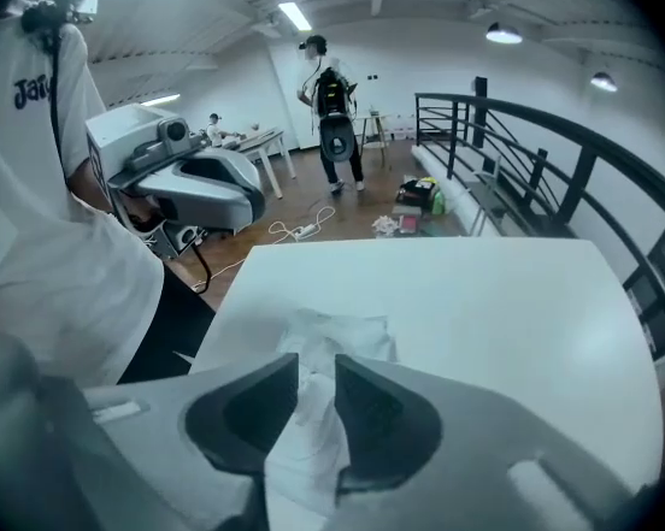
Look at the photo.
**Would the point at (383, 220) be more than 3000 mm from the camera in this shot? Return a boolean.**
False

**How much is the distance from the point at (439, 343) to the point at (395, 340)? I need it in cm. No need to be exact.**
5 cm

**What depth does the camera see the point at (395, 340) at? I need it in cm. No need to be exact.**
20 cm

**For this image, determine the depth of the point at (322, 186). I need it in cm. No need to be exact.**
241 cm

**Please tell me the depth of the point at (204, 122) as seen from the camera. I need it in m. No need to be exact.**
3.19 m

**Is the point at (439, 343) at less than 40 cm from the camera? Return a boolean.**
True

